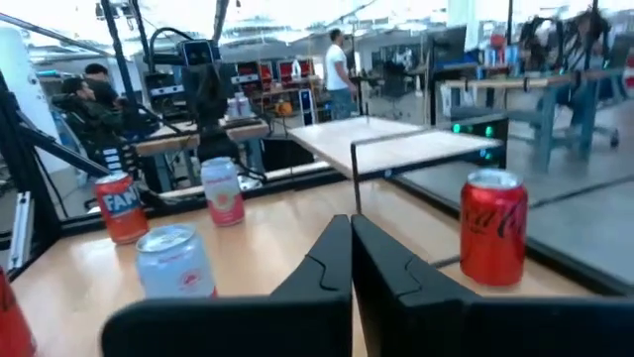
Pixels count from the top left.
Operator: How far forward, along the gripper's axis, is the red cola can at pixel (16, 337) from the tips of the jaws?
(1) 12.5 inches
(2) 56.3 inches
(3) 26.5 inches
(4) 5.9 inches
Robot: (4)
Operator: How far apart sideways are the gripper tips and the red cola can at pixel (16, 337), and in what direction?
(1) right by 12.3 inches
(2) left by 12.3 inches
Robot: (2)
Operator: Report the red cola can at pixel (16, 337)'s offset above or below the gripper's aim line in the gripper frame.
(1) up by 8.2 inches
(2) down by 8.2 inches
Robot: (2)
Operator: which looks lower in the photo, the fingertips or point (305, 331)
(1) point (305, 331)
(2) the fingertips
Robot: (1)
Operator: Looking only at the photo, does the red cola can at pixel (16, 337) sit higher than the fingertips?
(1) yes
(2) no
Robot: (2)
